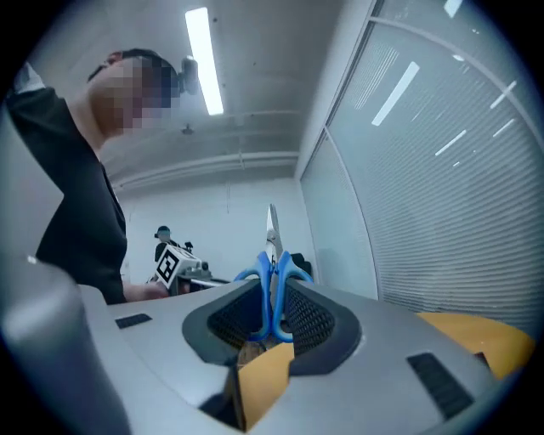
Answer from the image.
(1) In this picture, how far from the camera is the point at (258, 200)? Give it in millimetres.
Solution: 2335 millimetres
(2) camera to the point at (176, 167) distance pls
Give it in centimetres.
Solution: 188.3 centimetres
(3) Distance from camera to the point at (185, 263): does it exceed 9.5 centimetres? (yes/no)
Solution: yes
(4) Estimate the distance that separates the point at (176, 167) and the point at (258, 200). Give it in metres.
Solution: 1.623 metres
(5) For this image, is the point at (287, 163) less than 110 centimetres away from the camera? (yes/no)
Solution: no
